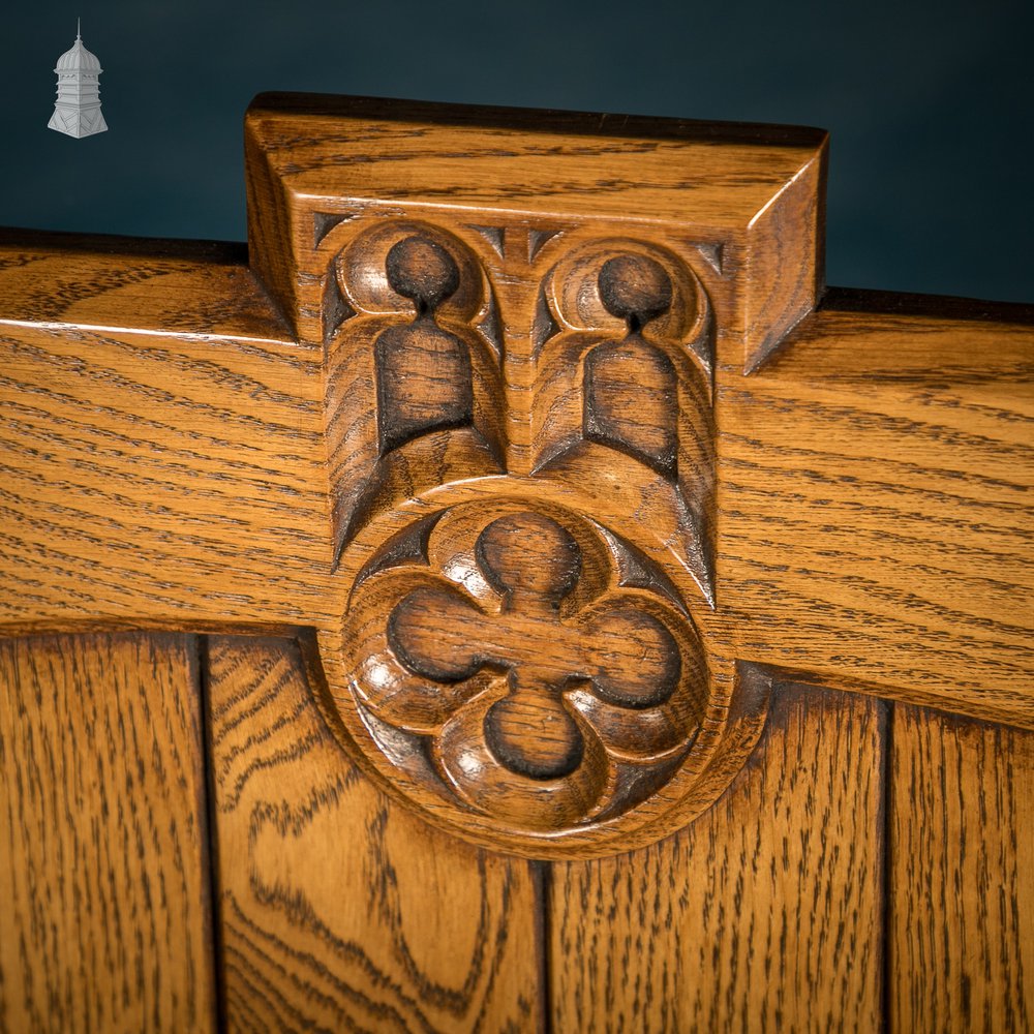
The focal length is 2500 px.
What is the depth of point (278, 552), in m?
0.616
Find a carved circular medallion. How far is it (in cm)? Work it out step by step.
Location: (522, 672)
Edges: (358, 573), (683, 774)
Span in pixels = sqrt((683 - 358)**2 + (774 - 573)**2) = 382 px
True span ~ 9.4 cm
Depth = focal length * true span / span in pixels = 2500 * 9.4 / 382 = 61.5 cm
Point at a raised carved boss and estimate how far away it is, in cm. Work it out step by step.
Location: (524, 522)
Edges: (488, 227), (566, 843)
Span in pixels = sqrt((566 - 488)**2 + (843 - 227)**2) = 621 px
True span ~ 14.8 cm
Depth = focal length * true span / span in pixels = 2500 * 14.8 / 621 = 59.6 cm
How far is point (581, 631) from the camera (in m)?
0.608
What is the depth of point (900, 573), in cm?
56.7
